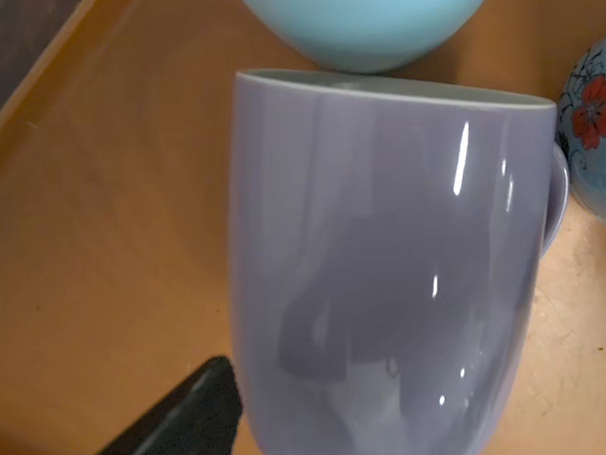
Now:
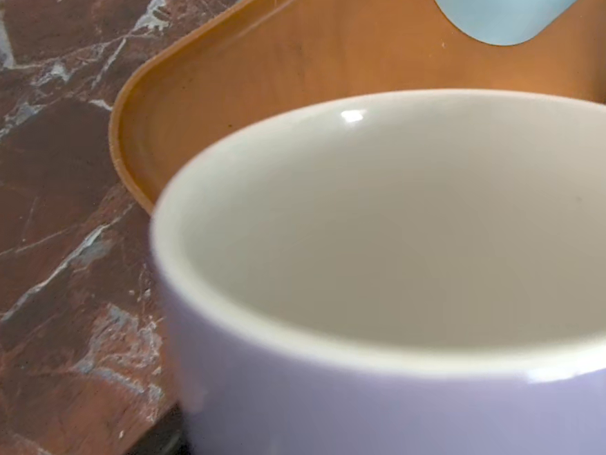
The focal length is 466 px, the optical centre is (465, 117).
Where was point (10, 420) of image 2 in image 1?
out of view
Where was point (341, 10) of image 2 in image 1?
[138, 98]
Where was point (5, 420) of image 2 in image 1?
out of view
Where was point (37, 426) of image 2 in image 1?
out of view
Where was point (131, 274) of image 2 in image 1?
out of view
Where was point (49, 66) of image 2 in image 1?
out of view
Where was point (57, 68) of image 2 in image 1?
out of view
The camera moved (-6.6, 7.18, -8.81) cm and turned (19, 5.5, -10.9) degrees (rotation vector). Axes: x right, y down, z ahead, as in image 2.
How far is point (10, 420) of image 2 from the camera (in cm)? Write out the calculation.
Same point in image 1: out of view, so can't triangulate
Depth by eye ≈ 16.7 cm
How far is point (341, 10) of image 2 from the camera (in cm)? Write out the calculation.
Same point in image 1: (138, 98)
Lens distortion: small, but non-square pixels can throw off triangulation
Depth by eye ≈ 23.3 cm
